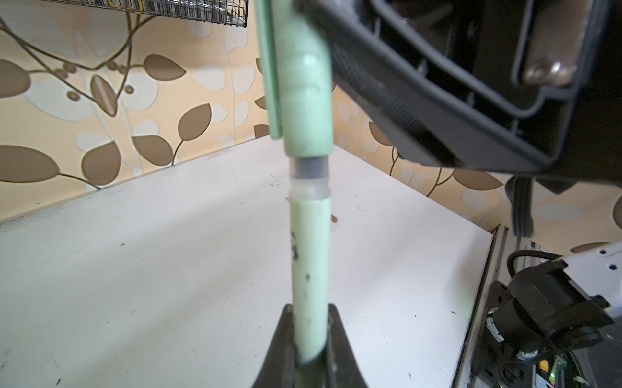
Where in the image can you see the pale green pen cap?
(304, 100)

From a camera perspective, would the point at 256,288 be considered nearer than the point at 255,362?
No

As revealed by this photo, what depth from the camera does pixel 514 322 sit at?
0.325 meters

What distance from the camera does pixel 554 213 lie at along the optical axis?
0.508 metres

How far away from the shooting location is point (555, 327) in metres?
0.270

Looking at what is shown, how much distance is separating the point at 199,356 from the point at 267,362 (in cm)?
31.3

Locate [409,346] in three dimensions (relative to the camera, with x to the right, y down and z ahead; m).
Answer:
(0.154, 0.222, 0.337)

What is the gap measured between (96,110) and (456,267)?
80.8 cm

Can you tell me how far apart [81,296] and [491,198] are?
0.881 m

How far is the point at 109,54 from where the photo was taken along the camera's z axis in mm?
418

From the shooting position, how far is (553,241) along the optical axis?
1.734 feet

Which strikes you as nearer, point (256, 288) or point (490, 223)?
point (256, 288)

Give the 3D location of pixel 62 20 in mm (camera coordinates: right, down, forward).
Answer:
(-413, -270, 361)

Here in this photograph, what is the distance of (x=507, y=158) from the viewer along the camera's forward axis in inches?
2.44

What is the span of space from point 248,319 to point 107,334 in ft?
0.615

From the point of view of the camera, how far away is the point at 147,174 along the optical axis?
56.3cm

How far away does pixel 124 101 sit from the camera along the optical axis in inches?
18.39

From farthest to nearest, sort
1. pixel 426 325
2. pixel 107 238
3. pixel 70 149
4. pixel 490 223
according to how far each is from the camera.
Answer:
1. pixel 490 223
2. pixel 70 149
3. pixel 107 238
4. pixel 426 325
